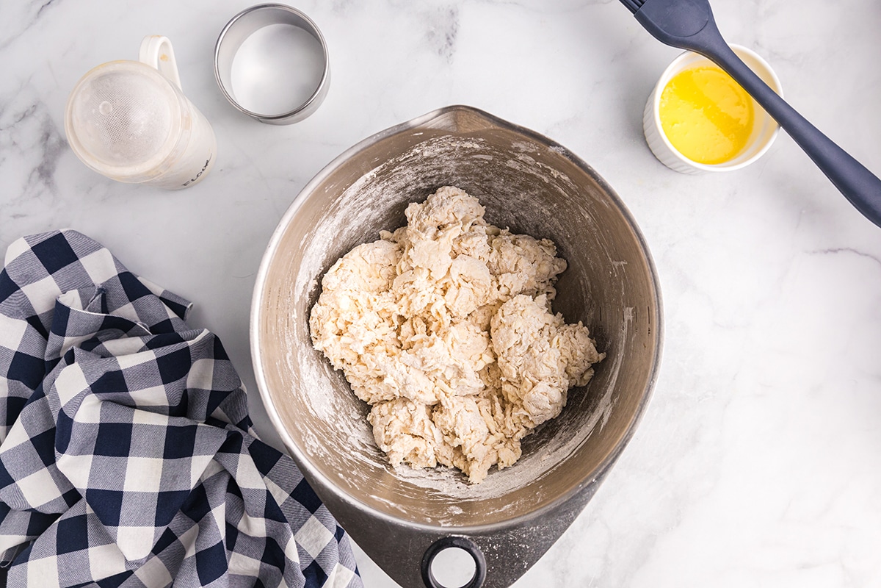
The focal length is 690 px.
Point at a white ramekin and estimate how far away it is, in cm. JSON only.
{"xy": [757, 135], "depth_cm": 45.0}
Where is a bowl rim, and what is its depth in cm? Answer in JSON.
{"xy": [259, 313], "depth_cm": 35.8}
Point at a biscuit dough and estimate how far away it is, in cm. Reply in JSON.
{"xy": [452, 336], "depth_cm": 41.6}
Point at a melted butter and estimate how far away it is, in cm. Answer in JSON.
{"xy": [706, 115], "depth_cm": 45.6}
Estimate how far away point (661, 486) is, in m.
0.480
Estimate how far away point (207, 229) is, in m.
0.485
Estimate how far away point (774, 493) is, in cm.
48.3
